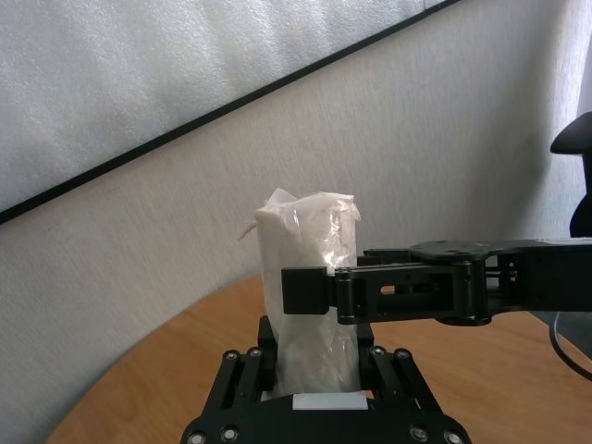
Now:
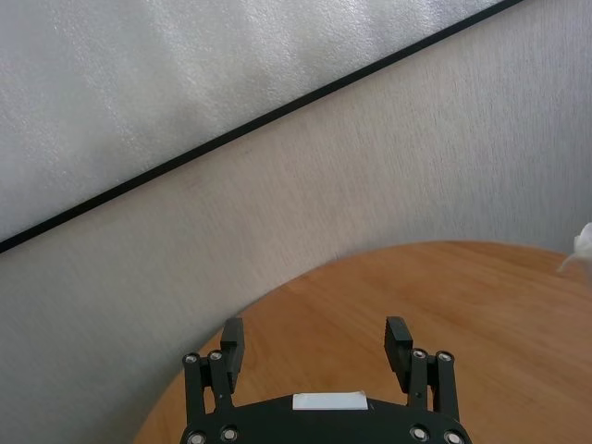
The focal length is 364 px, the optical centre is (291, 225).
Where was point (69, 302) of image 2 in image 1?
out of view
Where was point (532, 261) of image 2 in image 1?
hidden
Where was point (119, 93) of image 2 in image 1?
out of view
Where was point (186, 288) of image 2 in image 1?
[50, 343]
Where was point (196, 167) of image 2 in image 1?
[51, 211]
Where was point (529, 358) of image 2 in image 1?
hidden
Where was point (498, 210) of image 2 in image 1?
[362, 227]
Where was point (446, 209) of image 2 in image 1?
hidden
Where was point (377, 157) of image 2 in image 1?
[247, 188]
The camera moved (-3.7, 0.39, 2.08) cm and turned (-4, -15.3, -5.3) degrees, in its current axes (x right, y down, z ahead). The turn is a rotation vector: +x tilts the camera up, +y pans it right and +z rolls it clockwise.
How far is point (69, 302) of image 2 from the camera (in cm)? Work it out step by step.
Same point in image 1: out of view, so can't triangulate
Depth ~ 48.4 cm
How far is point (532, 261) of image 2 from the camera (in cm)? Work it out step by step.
Same point in image 1: hidden, so can't triangulate
Depth ~ 41.5 cm
